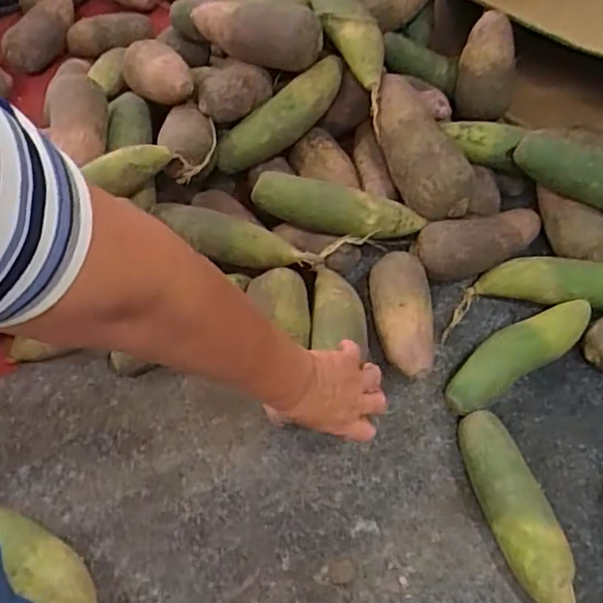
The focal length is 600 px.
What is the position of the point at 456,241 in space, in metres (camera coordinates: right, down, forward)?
(0.175, -0.068, 0.678)

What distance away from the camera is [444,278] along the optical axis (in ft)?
2.32

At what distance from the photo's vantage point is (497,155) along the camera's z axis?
2.459ft

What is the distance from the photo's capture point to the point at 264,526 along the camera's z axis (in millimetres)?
595

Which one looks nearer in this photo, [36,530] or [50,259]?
[50,259]

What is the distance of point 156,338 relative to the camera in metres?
0.32

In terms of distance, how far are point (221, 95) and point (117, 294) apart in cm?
54.2

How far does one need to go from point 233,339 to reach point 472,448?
33.8cm

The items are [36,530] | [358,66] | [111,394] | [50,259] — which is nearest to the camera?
[50,259]

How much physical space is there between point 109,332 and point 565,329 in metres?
0.49

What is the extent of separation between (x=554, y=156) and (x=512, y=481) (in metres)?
0.37

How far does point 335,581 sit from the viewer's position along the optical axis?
559mm

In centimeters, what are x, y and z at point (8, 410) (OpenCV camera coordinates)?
(-32.8, 12.2, 67.3)

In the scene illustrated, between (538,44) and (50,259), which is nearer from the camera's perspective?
(50,259)

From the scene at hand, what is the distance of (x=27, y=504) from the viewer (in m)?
0.61

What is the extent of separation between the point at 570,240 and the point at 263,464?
431 millimetres

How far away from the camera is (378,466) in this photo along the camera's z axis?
616mm

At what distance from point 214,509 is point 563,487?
0.34 metres

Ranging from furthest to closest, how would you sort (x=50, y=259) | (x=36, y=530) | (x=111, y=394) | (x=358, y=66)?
(x=358, y=66) → (x=111, y=394) → (x=36, y=530) → (x=50, y=259)

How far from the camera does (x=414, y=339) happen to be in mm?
627

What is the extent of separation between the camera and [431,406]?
2.145ft

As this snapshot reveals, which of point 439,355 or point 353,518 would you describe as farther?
point 439,355

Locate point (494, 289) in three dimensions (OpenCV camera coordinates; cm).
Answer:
(22.7, -1.4, 70.5)
